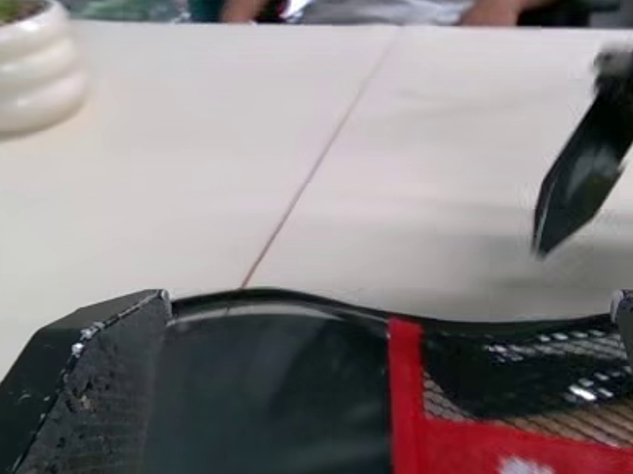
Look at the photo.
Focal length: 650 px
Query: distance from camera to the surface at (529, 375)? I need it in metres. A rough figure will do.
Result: 0.23 metres
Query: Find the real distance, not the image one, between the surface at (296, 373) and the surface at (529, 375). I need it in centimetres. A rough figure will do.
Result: 9 centimetres
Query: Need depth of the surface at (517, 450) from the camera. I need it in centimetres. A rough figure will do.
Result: 21 centimetres
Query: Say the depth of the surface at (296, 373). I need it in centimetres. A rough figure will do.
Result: 25 centimetres
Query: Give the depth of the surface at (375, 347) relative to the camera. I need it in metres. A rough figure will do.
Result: 0.25 metres
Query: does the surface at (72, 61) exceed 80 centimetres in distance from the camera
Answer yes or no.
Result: No
